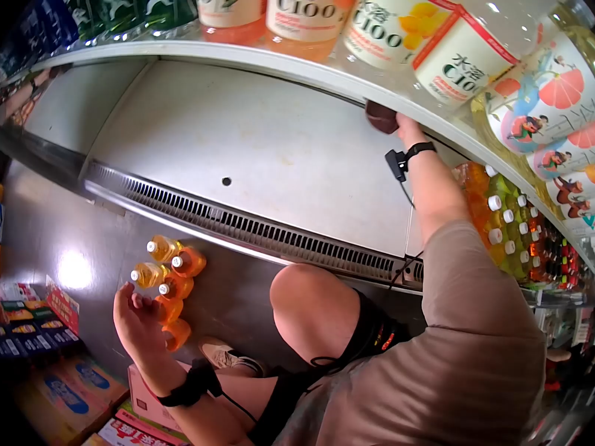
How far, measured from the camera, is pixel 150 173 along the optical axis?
516mm

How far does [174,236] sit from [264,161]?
550 mm

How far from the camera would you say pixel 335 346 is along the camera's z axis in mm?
399

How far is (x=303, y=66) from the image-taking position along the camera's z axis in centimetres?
15.1

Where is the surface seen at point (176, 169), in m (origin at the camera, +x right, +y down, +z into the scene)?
(-0.310, -0.132, 0.511)

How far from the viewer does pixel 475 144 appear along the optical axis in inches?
6.54

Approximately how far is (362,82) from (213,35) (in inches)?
5.65

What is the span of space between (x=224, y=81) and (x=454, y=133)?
0.61 meters

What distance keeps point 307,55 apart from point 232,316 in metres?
0.84

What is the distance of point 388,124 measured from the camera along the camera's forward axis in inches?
19.22

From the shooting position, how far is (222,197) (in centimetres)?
48.6

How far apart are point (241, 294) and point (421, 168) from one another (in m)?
0.71

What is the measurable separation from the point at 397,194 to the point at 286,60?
0.49 meters

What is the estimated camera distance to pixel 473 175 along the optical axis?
0.42 metres

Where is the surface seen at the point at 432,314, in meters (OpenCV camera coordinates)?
(0.155, 0.109, 0.218)

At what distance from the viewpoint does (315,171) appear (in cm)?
52.4

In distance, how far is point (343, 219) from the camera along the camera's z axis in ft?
1.69

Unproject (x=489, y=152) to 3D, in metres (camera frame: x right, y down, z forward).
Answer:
(0.201, -0.072, 0.168)
